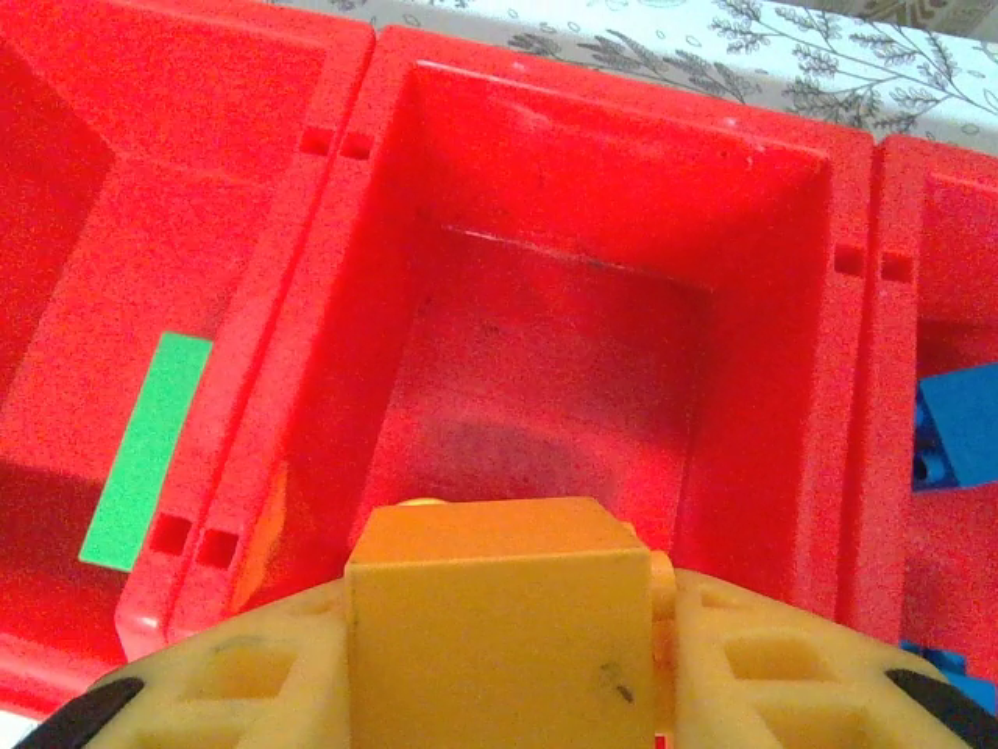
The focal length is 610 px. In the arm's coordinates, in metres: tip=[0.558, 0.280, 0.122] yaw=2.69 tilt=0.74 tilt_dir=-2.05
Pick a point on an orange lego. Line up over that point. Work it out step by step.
Orange lego: pixel (496, 617)
Spot straight below the gripper: (511, 606)
Offset right in the picture ≈ -0.001 m
Offset up in the picture ≈ 0.000 m
Picture right, in the arm's axes = (cos(yaw), sin(yaw)) = (cos(2.69), sin(2.69)) = (-0.900, 0.436)
Picture up, in the arm's axes = (-sin(yaw), cos(yaw)) = (-0.436, -0.900)
Move = offset right × picture right + offset up × picture up = -0.001 × (-0.900, 0.436) + 0.000 × (-0.436, -0.900) = (0.001, 0.000) m
New position = tip + move = (0.558, 0.280) + (0.001, 0.000) = (0.559, 0.280) m
Length of the move = √(0.001² + 0.000²) = 0.001 m
Lined up before the move (within 0.02 m)? 0.001 < 0.02, so yes
